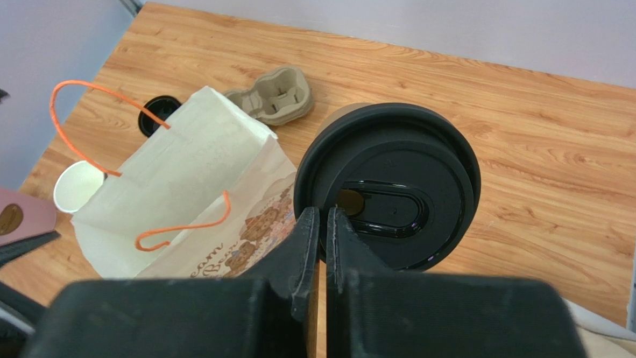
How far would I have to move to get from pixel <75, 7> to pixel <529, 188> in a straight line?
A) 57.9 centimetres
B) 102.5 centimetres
B) 102.5 centimetres
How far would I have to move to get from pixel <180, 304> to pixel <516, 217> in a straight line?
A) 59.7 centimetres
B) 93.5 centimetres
A) 59.7 centimetres
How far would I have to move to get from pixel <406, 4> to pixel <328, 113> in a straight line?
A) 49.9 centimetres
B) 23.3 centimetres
B) 23.3 centimetres
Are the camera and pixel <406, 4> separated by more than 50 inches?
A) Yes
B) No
B) No
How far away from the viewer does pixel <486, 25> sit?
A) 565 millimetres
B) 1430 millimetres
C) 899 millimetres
A) 565 millimetres
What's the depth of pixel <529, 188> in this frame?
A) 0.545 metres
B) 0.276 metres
A) 0.545 metres
